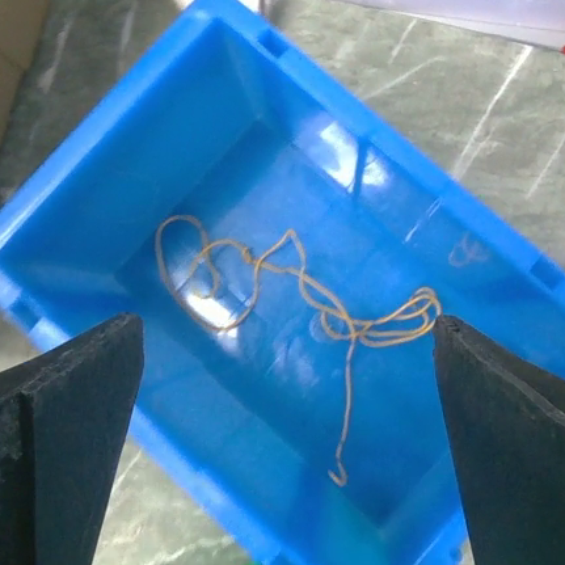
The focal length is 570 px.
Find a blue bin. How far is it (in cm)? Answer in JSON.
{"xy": [68, 224], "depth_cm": 24.6}
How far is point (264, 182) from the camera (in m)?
0.33
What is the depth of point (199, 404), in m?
0.26
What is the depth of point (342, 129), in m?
0.23
